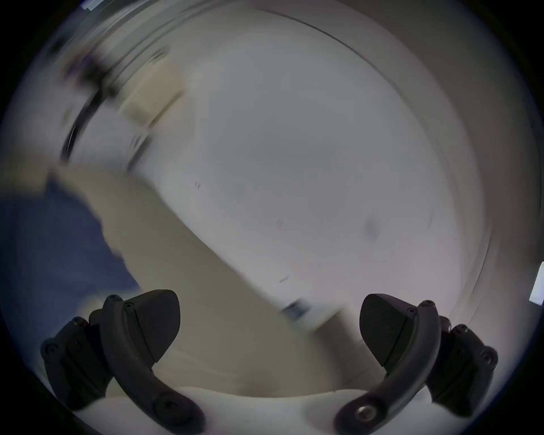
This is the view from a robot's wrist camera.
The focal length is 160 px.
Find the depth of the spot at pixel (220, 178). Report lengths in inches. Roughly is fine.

Approximately 43 in.

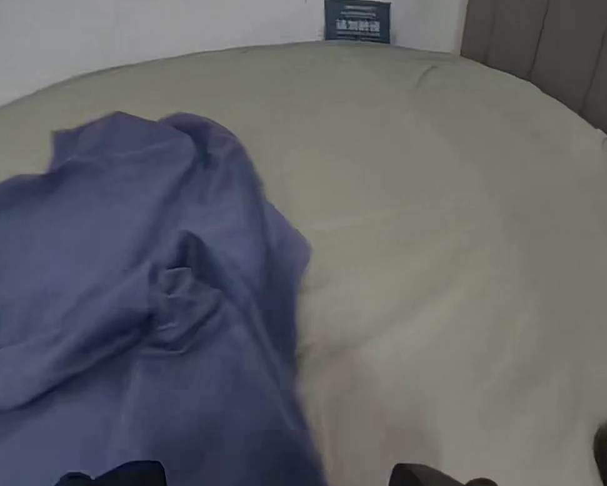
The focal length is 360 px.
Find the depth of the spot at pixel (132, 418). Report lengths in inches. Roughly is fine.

Approximately 7 in.

